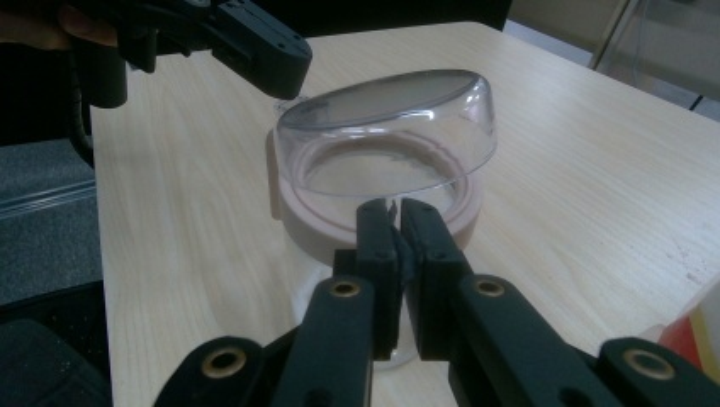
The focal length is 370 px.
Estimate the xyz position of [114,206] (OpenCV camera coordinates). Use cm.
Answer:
(-17.1, 0.2, 25.7)

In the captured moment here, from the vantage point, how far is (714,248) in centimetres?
25.6

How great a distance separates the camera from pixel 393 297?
0.243ft

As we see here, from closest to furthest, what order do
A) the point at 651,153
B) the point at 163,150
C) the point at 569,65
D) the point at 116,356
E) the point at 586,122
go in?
the point at 116,356 → the point at 163,150 → the point at 651,153 → the point at 586,122 → the point at 569,65

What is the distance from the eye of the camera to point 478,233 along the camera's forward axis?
0.26 metres

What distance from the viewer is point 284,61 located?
0.504ft

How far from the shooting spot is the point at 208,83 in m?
0.41

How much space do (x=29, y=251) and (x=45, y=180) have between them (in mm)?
334

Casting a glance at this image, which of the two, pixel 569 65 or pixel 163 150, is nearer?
pixel 163 150

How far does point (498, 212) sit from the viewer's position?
0.27 meters

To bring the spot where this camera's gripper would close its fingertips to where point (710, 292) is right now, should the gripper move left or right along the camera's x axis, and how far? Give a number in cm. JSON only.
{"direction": "right", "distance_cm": 12.5}

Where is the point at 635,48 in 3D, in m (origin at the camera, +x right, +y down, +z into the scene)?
(1.084, -0.610, 1.435)

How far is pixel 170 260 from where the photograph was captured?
22.4 centimetres

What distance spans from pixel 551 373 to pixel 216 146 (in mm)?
316

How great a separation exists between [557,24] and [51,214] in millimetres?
2086

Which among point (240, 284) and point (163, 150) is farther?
point (163, 150)

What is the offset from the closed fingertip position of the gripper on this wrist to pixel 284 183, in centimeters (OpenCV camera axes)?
(-3.5, -1.3, 1.6)

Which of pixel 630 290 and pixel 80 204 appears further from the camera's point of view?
pixel 80 204

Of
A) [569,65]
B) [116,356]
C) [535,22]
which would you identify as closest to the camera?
[116,356]

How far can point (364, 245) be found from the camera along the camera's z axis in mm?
79

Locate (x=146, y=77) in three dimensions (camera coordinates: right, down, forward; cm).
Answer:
(-23.9, -14.2, 41.2)

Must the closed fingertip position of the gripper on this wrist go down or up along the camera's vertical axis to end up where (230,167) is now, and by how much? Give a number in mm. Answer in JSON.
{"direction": "up", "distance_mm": 36}

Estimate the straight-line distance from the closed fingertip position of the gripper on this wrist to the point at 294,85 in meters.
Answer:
0.09

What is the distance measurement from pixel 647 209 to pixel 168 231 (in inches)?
13.89

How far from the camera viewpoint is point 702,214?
284mm

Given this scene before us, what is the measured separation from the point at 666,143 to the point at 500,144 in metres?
0.18
